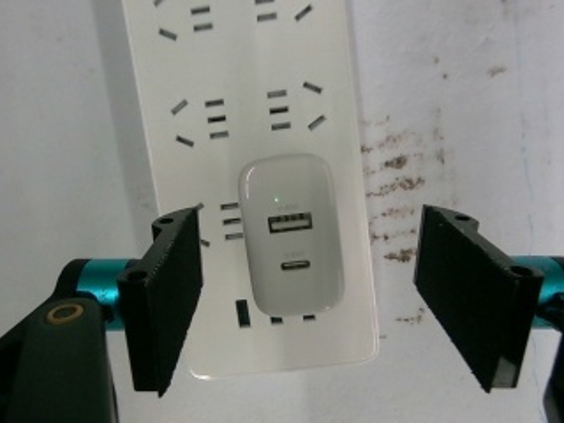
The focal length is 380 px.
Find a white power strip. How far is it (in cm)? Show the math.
Position in the image: (242, 62)
Edge pixels: (155, 190), (360, 168)
Apparent size = sqrt((360 - 155)^2 + (190 - 168)^2) = 206 px
Real size: about 8.5 cm
Distance = focal length * real size / apparent size = 380 * 8.5 / 206 = 15.7 cm
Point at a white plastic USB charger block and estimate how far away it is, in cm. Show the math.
Position in the image: (286, 189)
Edge pixels: (282, 156), (301, 315)
Apparent size = sqrt((301 - 282)^2 + (315 - 156)^2) = 160 px
Real size: about 6.6 cm
Distance = focal length * real size / apparent size = 380 * 6.6 / 160 = 15.7 cm
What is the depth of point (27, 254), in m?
0.196
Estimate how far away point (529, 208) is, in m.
0.182
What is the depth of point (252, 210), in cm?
15.6
